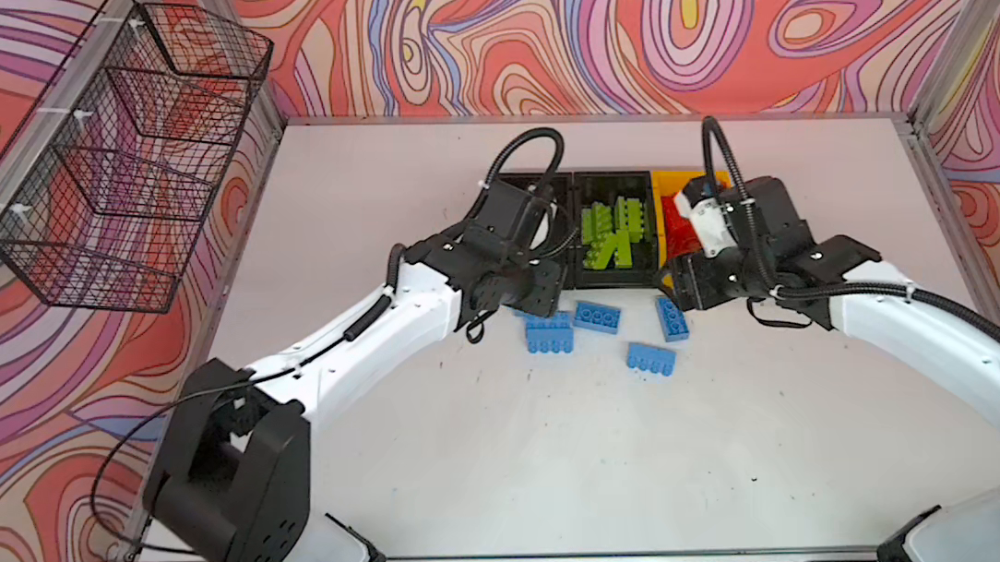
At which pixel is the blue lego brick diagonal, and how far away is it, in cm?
(644, 355), 92.0 cm
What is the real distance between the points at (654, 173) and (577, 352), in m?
0.30
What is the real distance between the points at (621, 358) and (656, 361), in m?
0.05
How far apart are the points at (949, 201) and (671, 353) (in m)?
0.62
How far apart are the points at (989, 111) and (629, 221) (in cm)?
61.6
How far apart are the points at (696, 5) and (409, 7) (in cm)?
47.5
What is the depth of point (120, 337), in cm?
84.6
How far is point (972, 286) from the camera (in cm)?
104.0
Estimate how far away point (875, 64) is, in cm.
120.9
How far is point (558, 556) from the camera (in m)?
0.79
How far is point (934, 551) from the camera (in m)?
0.64
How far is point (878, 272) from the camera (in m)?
0.60
